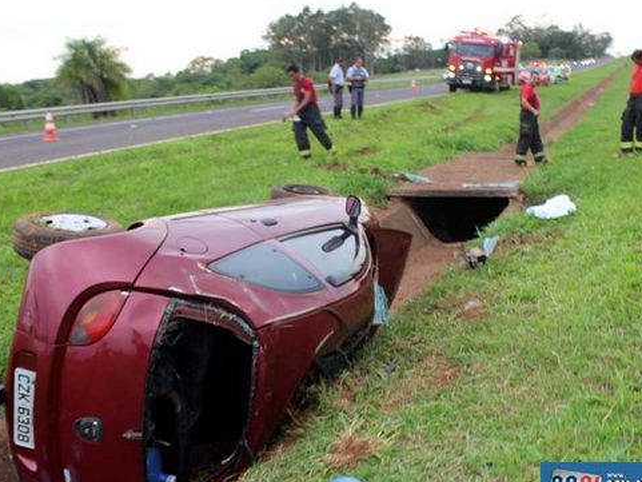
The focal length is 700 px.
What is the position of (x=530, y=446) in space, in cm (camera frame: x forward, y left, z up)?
(282, -84, -83)

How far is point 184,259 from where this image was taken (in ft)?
9.55

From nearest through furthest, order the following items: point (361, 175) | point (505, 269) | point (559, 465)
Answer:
point (559, 465)
point (505, 269)
point (361, 175)

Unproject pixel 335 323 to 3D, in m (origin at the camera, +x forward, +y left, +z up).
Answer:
(3.49, -0.07, -0.41)

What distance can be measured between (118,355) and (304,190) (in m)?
2.84

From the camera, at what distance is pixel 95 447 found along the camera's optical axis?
2.62 meters

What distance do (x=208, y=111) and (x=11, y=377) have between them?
2434 cm

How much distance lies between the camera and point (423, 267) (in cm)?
756

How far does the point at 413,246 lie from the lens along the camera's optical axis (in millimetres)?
8522

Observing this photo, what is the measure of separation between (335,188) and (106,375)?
23.2 ft

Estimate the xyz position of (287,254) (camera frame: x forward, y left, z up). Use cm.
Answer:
(341, 16, -6)

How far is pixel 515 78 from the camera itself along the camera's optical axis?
1339 inches

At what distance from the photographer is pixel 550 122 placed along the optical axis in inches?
823

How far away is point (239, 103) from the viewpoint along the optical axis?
31.4 metres

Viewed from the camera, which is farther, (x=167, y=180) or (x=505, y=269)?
(x=167, y=180)

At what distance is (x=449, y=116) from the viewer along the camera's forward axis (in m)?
19.7

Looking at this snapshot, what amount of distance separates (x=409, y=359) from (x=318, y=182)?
5971 millimetres

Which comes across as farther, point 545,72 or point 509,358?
point 545,72

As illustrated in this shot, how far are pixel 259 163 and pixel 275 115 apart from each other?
10.2 metres

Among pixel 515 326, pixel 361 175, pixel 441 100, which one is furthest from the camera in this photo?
pixel 441 100

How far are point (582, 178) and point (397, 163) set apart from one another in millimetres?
3344

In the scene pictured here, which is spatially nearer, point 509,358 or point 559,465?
point 559,465

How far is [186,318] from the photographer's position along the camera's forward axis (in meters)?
2.77
